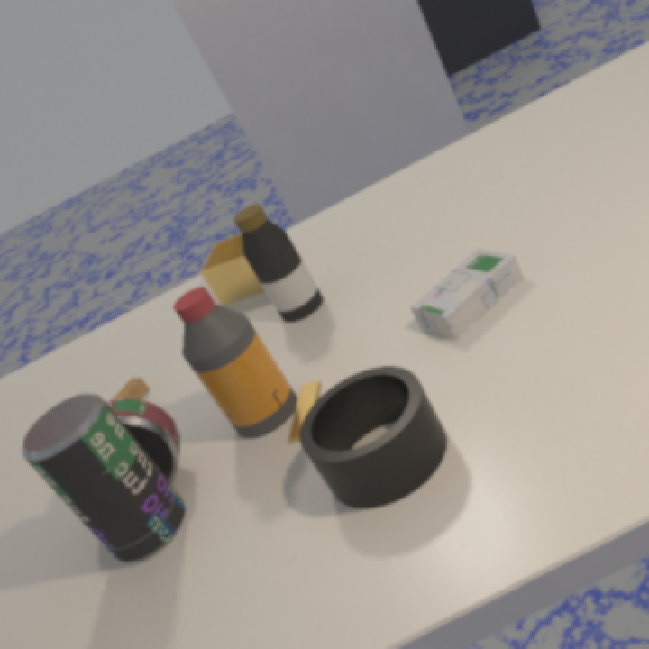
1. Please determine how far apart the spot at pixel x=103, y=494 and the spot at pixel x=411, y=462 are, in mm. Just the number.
223
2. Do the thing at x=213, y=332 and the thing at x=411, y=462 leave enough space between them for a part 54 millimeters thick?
yes
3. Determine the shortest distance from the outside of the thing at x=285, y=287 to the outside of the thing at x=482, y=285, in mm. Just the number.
148
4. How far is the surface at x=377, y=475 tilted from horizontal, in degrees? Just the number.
90
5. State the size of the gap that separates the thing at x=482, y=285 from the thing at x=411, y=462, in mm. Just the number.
84
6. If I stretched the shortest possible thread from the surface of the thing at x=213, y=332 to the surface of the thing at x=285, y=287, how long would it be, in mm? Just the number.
107
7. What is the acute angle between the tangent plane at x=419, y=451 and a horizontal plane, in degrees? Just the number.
90
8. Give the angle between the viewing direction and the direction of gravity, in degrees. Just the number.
62
